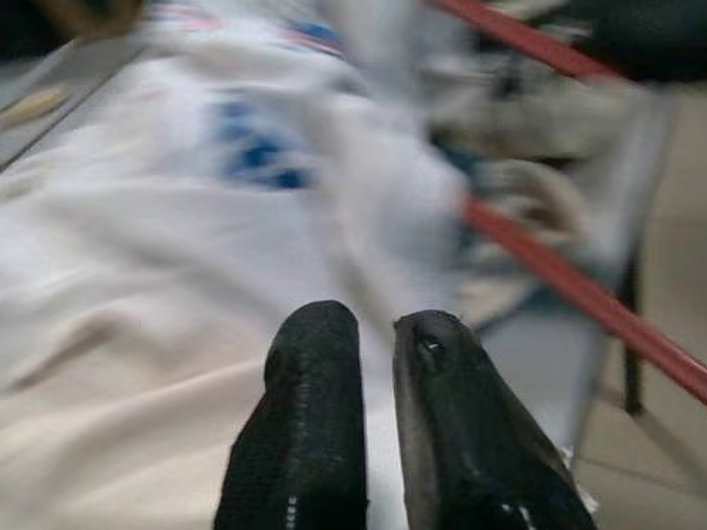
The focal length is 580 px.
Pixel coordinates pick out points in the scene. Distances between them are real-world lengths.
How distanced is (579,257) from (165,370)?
0.650ft

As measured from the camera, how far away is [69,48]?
0.94 metres

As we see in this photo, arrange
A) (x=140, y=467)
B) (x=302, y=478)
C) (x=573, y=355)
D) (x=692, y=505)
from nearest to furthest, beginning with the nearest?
1. (x=302, y=478)
2. (x=140, y=467)
3. (x=573, y=355)
4. (x=692, y=505)

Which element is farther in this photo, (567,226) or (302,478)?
(567,226)

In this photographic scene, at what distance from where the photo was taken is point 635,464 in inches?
33.66

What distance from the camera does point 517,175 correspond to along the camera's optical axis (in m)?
0.30

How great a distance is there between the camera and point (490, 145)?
0.33 metres

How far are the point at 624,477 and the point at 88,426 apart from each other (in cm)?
87.2

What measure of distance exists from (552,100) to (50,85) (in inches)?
31.32

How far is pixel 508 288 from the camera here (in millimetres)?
276

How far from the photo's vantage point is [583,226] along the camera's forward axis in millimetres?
284

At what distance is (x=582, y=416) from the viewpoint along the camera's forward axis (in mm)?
240

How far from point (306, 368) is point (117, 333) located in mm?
140

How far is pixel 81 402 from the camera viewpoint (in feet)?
0.60

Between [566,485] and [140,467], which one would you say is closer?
[566,485]

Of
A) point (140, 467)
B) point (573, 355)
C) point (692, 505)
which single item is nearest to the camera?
point (140, 467)

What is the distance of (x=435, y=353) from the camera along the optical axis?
7.5 cm

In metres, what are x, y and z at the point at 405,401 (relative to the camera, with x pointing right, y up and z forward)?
(0.007, -0.018, 0.077)

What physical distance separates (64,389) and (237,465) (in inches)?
5.94

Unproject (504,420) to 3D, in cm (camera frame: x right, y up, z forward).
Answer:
(1.7, -1.8, 6.6)

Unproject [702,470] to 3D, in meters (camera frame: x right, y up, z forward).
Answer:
(0.505, -0.298, 0.840)

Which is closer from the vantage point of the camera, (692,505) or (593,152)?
(593,152)

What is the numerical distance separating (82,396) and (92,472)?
25mm
